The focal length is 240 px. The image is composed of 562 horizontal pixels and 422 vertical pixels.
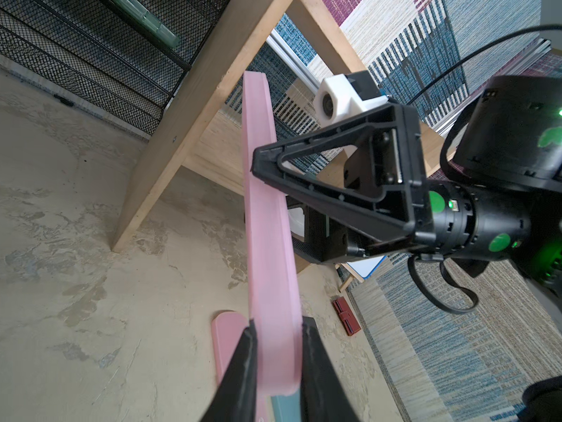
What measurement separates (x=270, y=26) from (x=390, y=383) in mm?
910

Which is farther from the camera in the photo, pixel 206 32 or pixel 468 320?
pixel 468 320

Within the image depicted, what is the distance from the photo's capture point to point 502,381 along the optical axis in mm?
603

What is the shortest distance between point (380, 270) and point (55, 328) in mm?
901

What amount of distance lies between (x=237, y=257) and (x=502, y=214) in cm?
50.0

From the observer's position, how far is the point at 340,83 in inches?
7.31

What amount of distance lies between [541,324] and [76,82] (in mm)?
1191

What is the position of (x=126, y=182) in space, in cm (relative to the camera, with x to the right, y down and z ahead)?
(-31.8, -5.5, 48.5)

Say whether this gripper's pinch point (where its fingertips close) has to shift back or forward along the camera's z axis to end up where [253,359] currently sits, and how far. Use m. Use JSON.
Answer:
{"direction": "back", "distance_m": 0.021}

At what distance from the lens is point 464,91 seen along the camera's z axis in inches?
30.93

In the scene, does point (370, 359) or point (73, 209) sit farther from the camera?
point (370, 359)

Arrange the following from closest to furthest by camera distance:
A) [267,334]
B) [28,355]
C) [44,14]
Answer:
[267,334], [28,355], [44,14]

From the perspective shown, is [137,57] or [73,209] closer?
[73,209]

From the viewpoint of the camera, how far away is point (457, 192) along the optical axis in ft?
0.532

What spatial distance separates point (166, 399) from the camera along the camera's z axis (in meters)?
0.317

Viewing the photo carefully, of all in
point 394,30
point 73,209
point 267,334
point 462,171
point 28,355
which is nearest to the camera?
point 267,334

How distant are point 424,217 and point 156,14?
580 millimetres

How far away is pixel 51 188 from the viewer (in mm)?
375

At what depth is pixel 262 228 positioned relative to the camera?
4.27 inches

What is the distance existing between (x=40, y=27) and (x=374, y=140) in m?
0.645

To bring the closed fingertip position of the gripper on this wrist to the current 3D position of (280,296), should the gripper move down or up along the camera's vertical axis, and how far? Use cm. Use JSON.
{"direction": "up", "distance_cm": 1.7}

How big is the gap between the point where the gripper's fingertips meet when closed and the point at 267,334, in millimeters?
14

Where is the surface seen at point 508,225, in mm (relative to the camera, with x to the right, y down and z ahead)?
(152, 9, 157)

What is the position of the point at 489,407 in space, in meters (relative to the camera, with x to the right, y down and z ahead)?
(0.528, 0.464, 0.607)

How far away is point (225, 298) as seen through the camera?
0.479 m

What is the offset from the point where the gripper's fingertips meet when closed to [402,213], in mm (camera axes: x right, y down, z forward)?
(58, -47, 16)

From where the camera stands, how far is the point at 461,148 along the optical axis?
0.178 m
